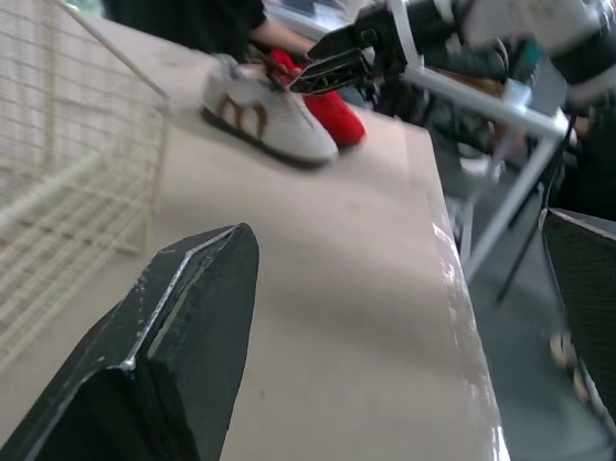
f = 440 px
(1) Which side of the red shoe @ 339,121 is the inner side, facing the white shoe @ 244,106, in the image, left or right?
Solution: left
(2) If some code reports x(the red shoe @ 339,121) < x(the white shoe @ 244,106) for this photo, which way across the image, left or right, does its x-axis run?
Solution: left
